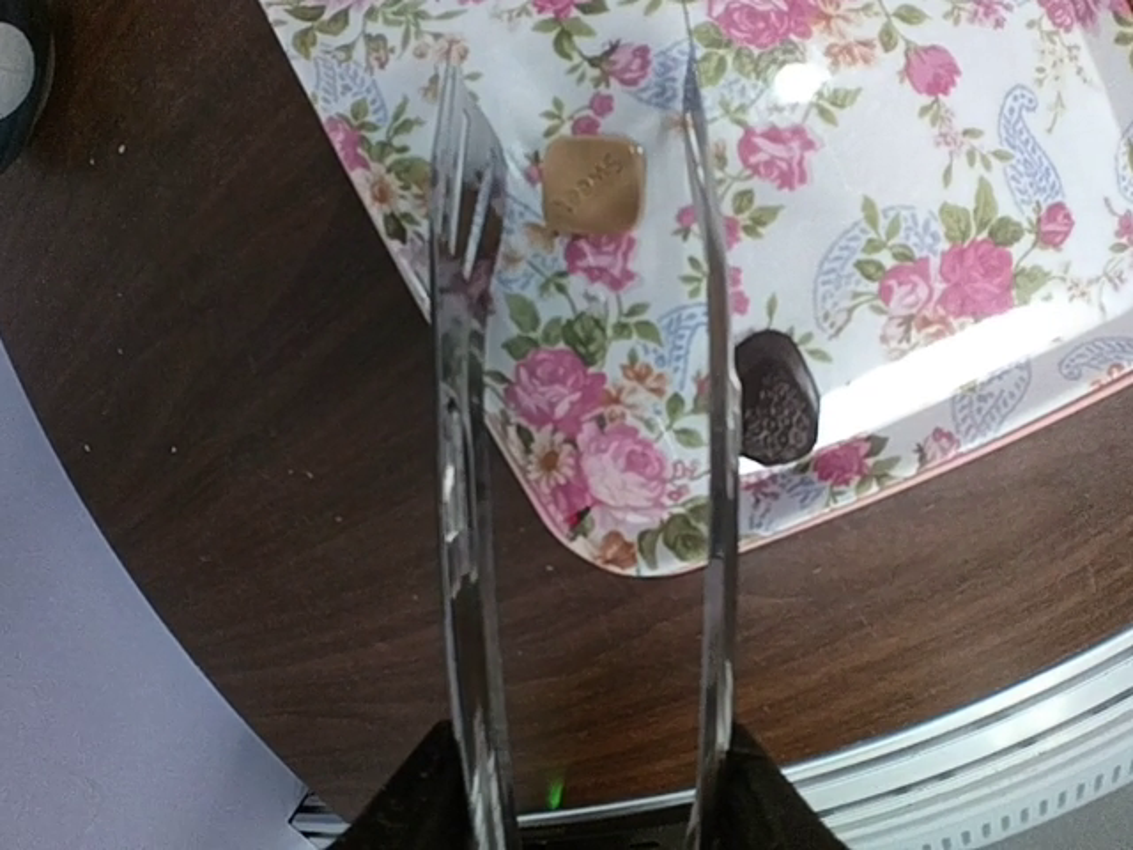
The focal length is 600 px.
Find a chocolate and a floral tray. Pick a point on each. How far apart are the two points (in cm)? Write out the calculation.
Chocolate: pixel (776, 381), depth ≈ 14.1 cm
Floral tray: pixel (923, 158), depth ≈ 12.4 cm
Difference across the image ≈ 7.0 cm
Depth difference = 14.1 − 12.4 = 1.7 cm
Straight-line distance = √(difference across the image² + depth difference²) = √(7.0² + 1.7²) = 7.2 cm
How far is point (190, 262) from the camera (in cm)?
18.5
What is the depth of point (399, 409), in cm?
19.0
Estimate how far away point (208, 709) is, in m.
0.304
